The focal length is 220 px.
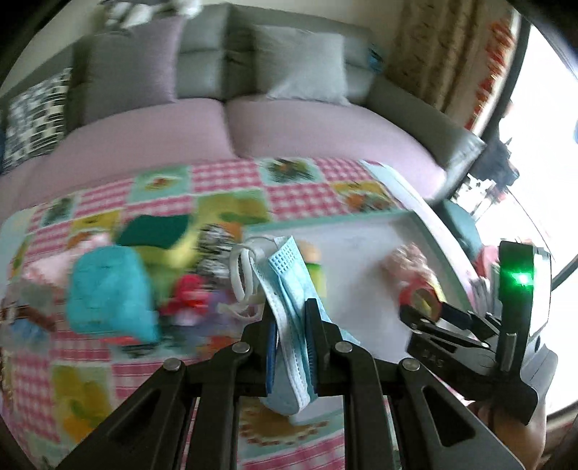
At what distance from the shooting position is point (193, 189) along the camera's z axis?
0.344m

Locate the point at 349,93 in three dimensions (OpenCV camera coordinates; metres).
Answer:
(0.305, -0.773, 0.874)

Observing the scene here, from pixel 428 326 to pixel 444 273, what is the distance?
195mm

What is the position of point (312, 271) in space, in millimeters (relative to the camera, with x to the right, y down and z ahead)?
(29, 26, 256)

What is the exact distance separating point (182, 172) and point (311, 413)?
16.57 inches

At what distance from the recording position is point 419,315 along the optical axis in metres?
0.182

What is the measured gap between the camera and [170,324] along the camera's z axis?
216mm

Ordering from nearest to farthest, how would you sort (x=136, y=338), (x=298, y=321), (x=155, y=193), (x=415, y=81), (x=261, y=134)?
(x=298, y=321) → (x=136, y=338) → (x=155, y=193) → (x=261, y=134) → (x=415, y=81)

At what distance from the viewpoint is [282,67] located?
0.625m

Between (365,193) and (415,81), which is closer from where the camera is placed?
(365,193)

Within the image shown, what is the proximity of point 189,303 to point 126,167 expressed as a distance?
387mm

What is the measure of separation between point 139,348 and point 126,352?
0.76 inches

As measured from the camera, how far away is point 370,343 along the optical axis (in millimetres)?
234

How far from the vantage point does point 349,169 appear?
0.453 m

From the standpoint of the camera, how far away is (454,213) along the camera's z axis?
829 mm

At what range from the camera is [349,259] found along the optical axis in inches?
11.88

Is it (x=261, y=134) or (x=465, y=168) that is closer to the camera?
(x=261, y=134)
